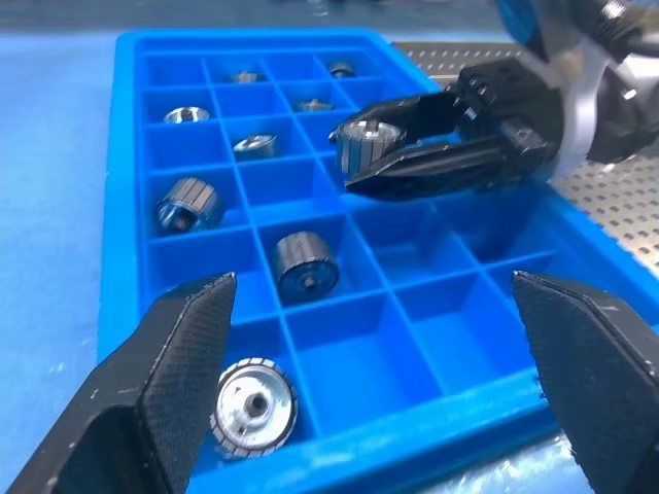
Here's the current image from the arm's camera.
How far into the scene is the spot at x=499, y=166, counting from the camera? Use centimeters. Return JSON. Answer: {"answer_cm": 19.6}
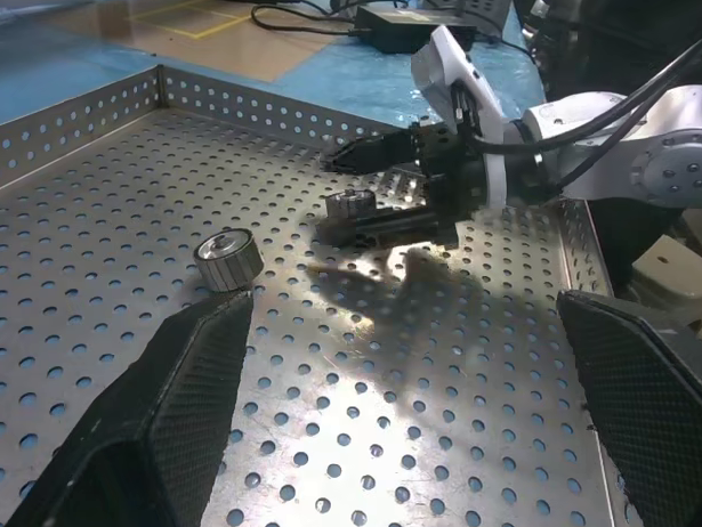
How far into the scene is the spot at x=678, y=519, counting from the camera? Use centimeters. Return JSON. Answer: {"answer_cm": 6.3}
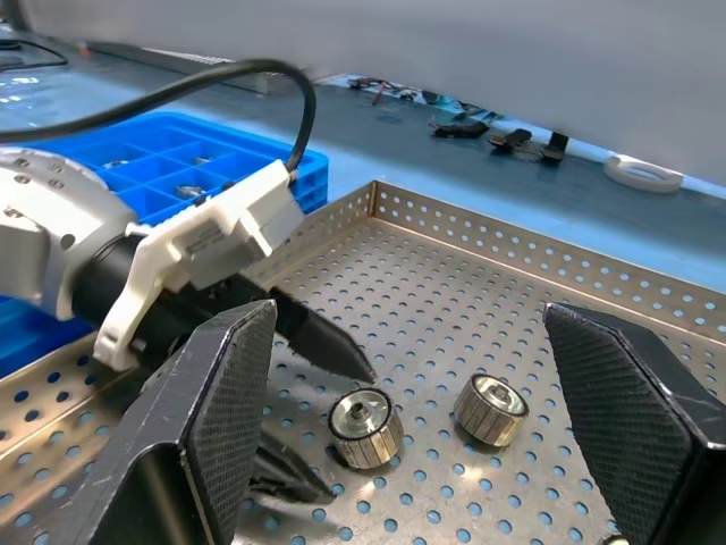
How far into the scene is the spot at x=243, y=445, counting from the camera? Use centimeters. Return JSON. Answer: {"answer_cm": 7.9}
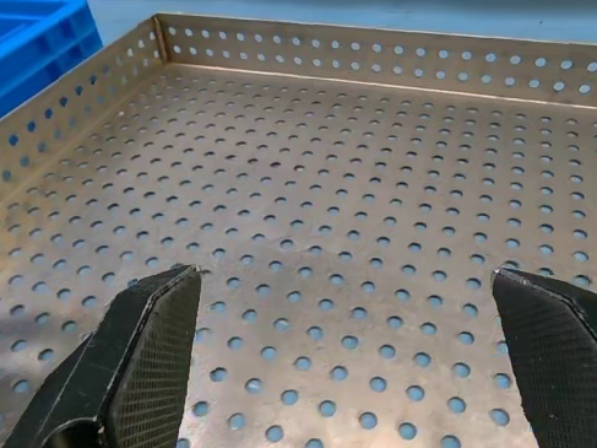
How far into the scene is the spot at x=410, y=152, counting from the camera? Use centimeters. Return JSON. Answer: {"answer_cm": 29.5}
